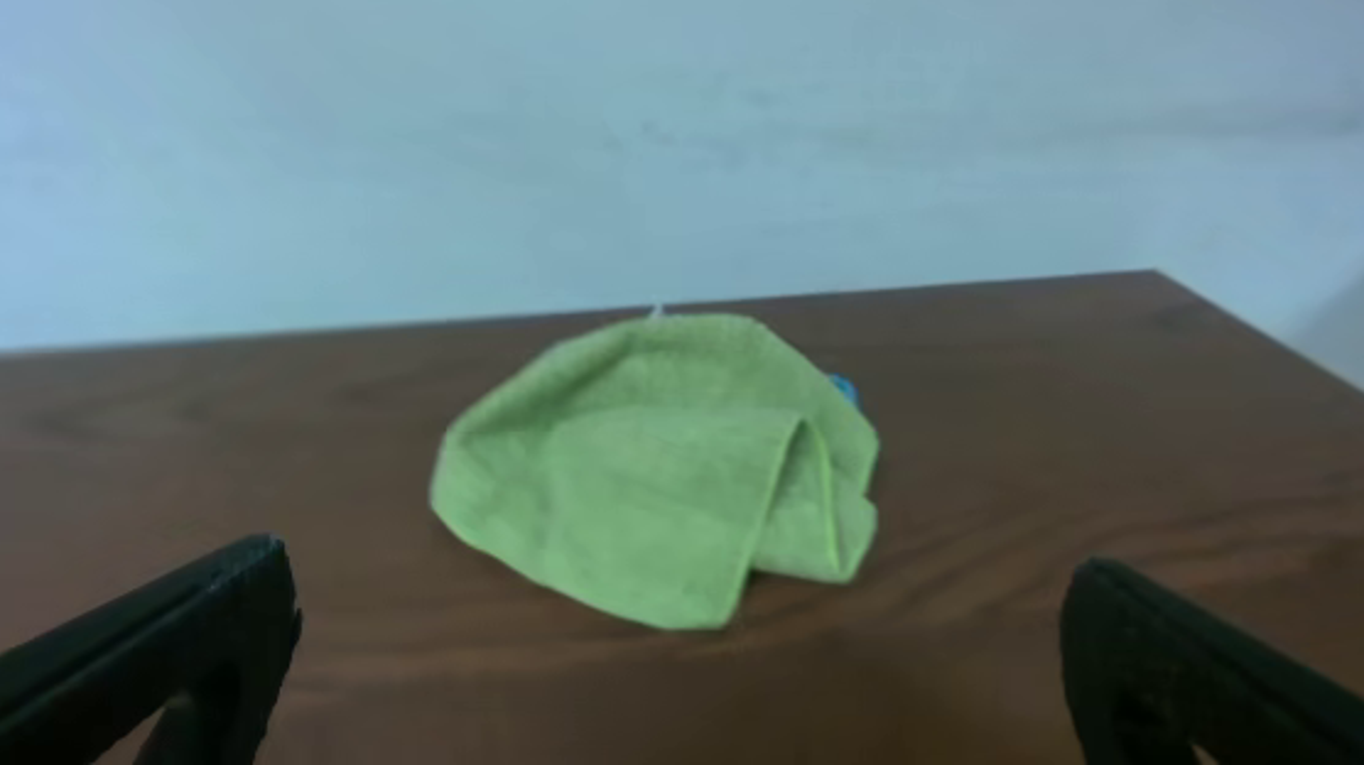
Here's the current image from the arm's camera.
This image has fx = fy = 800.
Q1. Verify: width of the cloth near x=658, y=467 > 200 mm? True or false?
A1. true

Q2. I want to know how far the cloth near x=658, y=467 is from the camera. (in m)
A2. 0.418 m.

